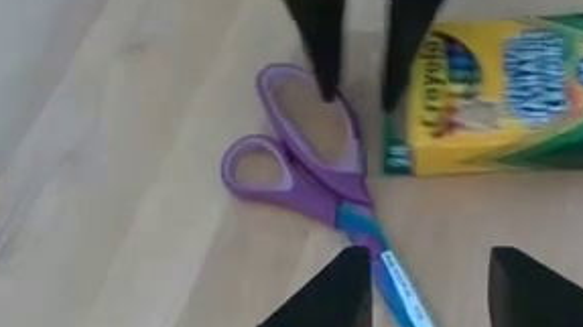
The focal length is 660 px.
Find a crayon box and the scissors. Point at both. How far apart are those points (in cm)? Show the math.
Crayon box: pixel (514, 100), depth ≈ 30.0 cm
Scissors: pixel (319, 187), depth ≈ 32.0 cm
Gap in the image plane ≈ 9.9 cm
Depth gap = 32.0 - 30.0 = 2.0 cm
Straight-line distance = √(gap in the image plane² + depth gap²) = √(9.9² + 2.0²) = 10.1 cm
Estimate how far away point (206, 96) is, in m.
0.369
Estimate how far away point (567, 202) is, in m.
0.300
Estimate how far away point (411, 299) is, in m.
0.285
